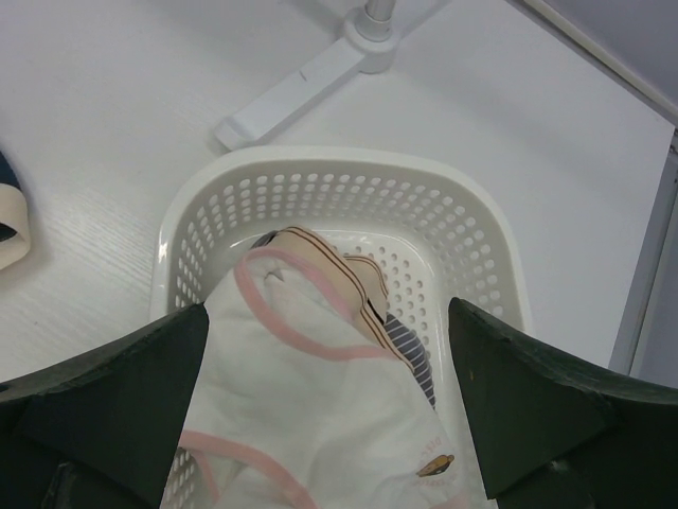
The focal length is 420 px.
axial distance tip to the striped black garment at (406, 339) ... 3 inches
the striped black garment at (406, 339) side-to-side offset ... right 2 inches
